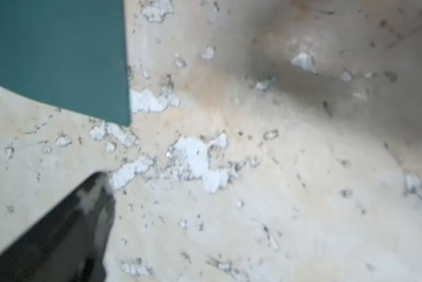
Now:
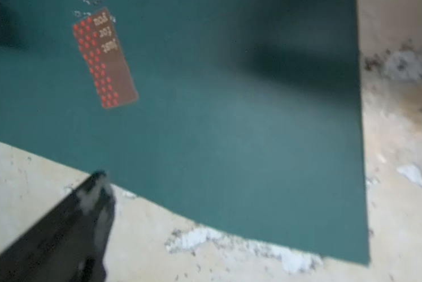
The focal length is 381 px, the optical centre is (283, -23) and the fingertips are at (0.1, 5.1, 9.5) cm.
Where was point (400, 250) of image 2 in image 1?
[303, 142]
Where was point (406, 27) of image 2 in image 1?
out of view
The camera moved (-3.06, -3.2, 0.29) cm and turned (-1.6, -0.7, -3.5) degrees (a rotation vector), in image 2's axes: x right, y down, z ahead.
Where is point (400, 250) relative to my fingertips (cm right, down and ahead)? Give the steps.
Match in image 1: (303, 142)
Lens distortion: small
Without the rotation = (303, 142) rotated by (1.6, 0.7, 3.5) degrees = (298, 131)
Disparity in y = 131 - 250 = -119 px
Pixels from centre = 131 - (-23) = 154 px
Depth = (focal length * move down - pixels from centre * move ahead) / disparity = (381 * (-3.2) - 154 * 0.29) / (-119) = (-1219.2 - 44.66) / (-119) = -1263.86 / (-119) = 10.6 cm
Right of the camera ~ 3.2 cm
Down from the camera ~ 7.1 cm
From the fingertips = (right, down, depth) - fingertips = (3.2, 7.1, 10.6) - (0.1, 5.1, 9.5) = (3.1, 2.0, 1.1) cm
Would the fingertips close on that exact spot? no
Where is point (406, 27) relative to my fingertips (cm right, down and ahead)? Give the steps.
Match in image 1: out of view, so can't triangulate
Depth ~ 10.2 cm
Right of the camera = (x - centre x) * depth / focal length = (406 - 283) * 10.2 / 381 = 3.3 cm
Down from the camera = (y - centre y) * depth / focal length = (27 - (-23)) * 10.2 / 381 = 1.3 cm
From the fingertips = (right, down, depth) - fingertips = (3.3, 1.3, 10.2) - (0.1, 5.1, 9.5) = (3.2, -3.8, 0.7) cm
Would the fingertips close on that exact spot? no
